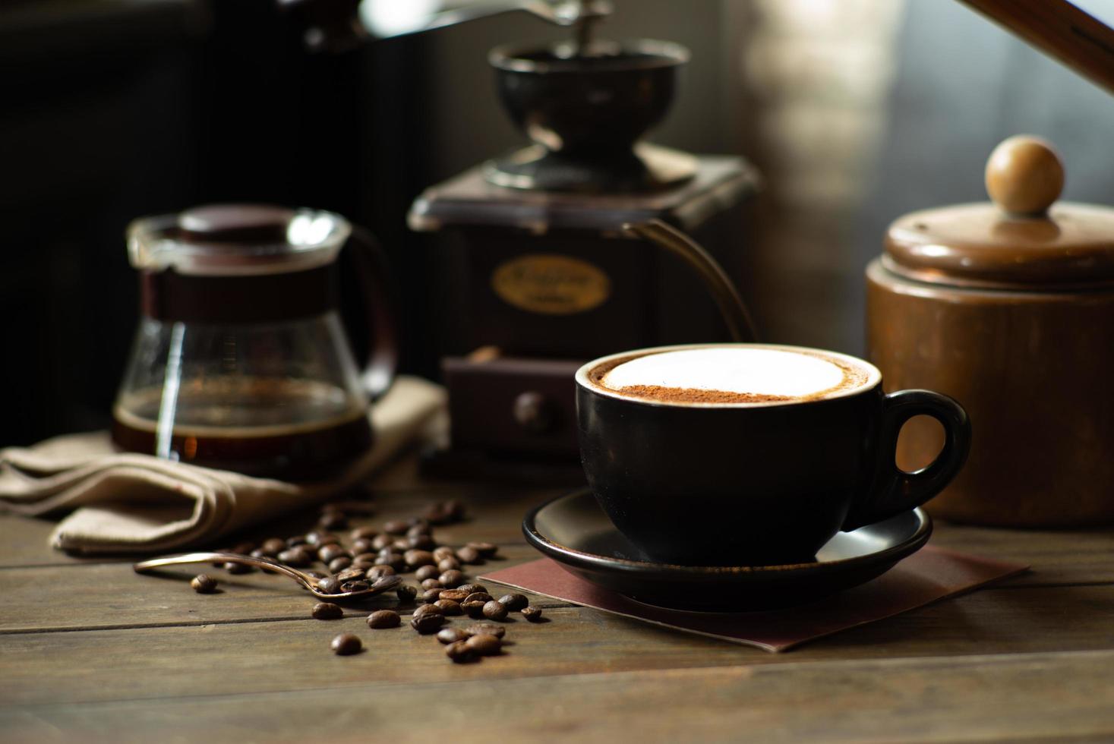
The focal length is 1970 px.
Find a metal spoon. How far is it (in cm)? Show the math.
Pixel: (274, 567)
Edge pixels: (131, 567), (401, 583)
Size in pixels = √((401 − 131)² + (583 − 567)²) = 270 px
Actual size ≈ 10.8 cm
Distance from the camera = focal length × actual size / size in pixels = 1970 × 10.8 / 270 = 78.8 cm
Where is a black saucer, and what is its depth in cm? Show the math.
Pixel: (713, 584)
Edge pixels: (526, 537), (920, 547)
Size in pixels = √((920 − 526)² + (547 − 537)²) = 394 px
Actual size ≈ 14.6 cm
Distance from the camera = focal length × actual size / size in pixels = 1970 × 14.6 / 394 = 73.0 cm
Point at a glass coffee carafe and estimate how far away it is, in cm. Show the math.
Pixel: (250, 343)
Edge pixels: (235, 205), (266, 474)
Size in pixels = √((266 − 235)² + (474 − 205)²) = 271 px
Actual size ≈ 12.7 cm
Distance from the camera = focal length × actual size / size in pixels = 1970 × 12.7 / 271 = 92.3 cm
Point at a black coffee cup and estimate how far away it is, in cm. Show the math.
Pixel: (756, 465)
Edge pixels: (586, 471), (964, 458)
Size in pixels = √((964 − 586)² + (471 − 458)²) = 378 px
Actual size ≈ 13.8 cm
Distance from the camera = focal length × actual size / size in pixels = 1970 × 13.8 / 378 = 71.9 cm
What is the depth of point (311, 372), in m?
0.95
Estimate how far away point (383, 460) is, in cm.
97.3
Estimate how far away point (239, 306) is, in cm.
90.3
